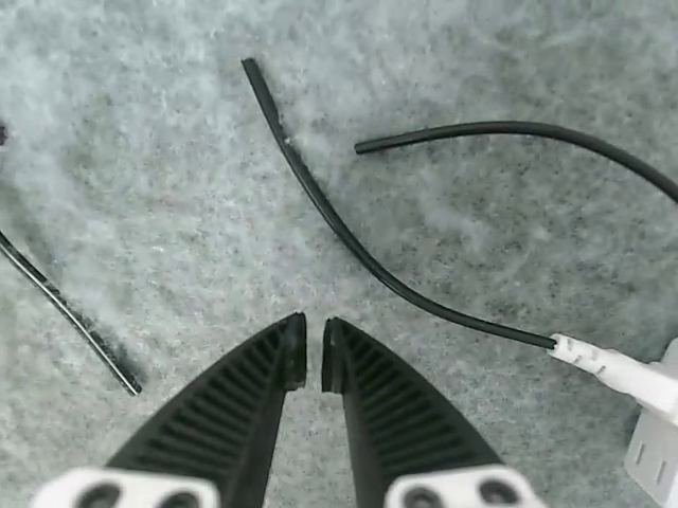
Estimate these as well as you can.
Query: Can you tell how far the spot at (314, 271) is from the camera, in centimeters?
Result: approximately 15.1 cm
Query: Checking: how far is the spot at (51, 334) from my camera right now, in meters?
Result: approximately 0.157 m
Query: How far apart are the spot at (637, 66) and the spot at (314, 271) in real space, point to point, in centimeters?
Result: approximately 11.0 cm
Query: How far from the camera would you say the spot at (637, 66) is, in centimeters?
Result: approximately 13.6 cm
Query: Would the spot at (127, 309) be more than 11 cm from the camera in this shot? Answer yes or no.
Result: yes
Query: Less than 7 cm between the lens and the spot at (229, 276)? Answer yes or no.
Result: no
